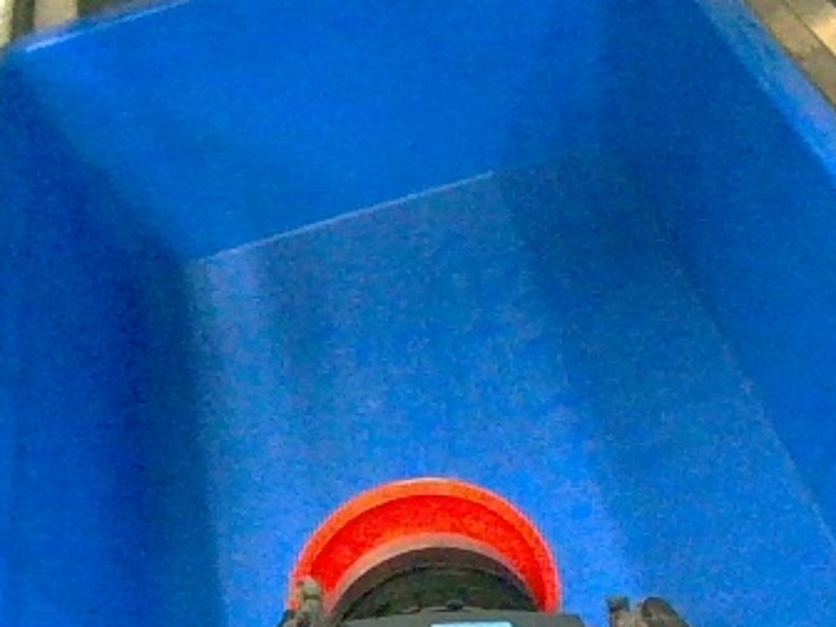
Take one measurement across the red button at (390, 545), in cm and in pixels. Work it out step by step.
Actual span ≈ 3.0 cm
Opposite edges: (305, 547), (547, 542)
Span in the image = √((547 − 305)² + (547 − 542)²) = 242 px
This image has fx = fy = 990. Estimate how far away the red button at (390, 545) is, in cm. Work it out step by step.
Distance from the camera = focal length × actual span ÷ span in the image = 990 × 3.0 ÷ 242 = 12.3 cm
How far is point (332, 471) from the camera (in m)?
0.49
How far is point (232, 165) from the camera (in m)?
0.57
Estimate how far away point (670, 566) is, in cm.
41.8
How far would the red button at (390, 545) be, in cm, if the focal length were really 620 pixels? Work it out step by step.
Distance from the camera = focal length × actual span ÷ span in the image = 620 × 3.0 ÷ 242 = 7.7 cm
